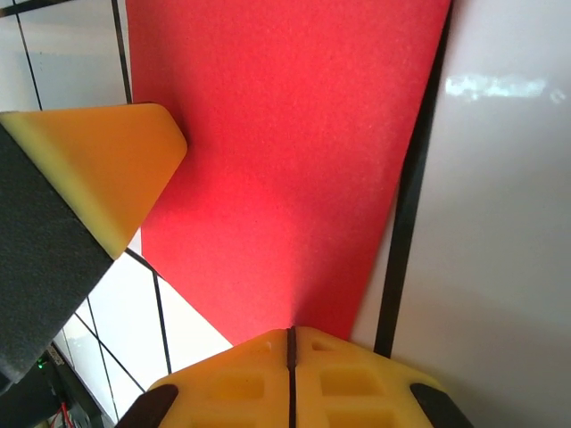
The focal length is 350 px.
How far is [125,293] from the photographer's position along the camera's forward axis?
0.179 metres

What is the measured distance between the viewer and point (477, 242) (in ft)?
0.188

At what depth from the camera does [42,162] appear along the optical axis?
0.068 meters

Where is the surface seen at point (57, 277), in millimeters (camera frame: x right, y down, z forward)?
(-48, 13, 73)

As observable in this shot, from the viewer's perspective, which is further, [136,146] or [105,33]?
[105,33]

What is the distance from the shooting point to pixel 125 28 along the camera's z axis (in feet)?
0.353

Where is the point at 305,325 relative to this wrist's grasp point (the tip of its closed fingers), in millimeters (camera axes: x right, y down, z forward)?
(3, -7, -2)

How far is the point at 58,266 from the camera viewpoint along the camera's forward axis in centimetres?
7.3

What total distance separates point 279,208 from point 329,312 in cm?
2.8

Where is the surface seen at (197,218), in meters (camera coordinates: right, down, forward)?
(-0.027, 0.000, 0.110)

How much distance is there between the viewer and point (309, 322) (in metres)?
0.090

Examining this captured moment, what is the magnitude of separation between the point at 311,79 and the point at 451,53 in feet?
0.085

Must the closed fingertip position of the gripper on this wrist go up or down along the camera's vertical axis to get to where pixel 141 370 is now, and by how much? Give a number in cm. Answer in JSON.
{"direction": "down", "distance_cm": 5.2}

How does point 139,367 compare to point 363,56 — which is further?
point 139,367

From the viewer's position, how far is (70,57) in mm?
140

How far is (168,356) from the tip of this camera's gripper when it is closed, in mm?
96

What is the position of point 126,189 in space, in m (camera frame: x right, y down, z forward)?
(-0.036, -0.006, 0.080)

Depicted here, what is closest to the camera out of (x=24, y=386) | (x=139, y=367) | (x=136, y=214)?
(x=136, y=214)

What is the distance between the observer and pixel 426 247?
6.3cm

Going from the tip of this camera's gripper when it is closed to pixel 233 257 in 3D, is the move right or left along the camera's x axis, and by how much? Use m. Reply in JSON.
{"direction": "left", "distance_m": 0.017}

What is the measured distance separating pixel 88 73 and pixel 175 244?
75 millimetres

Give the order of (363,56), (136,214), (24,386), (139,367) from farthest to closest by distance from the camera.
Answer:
1. (24,386)
2. (139,367)
3. (136,214)
4. (363,56)

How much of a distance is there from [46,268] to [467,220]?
0.266 ft

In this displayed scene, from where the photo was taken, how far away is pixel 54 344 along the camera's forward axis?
0.375 metres

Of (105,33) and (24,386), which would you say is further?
(24,386)

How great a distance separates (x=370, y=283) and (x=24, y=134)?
2.89 inches
